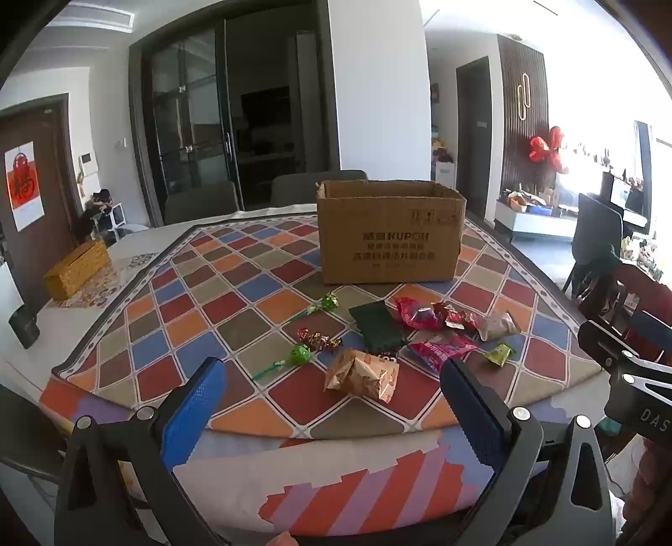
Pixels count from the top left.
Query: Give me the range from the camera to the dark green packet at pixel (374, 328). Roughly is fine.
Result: approx. 32 cm
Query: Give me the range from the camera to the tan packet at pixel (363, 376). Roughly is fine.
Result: approx. 24 cm
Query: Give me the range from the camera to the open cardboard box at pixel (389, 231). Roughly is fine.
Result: approx. 38 cm
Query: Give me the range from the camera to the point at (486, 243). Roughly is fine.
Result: approx. 55 cm
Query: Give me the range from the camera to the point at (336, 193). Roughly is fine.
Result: approx. 48 cm
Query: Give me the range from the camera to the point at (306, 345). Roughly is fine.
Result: approx. 33 cm
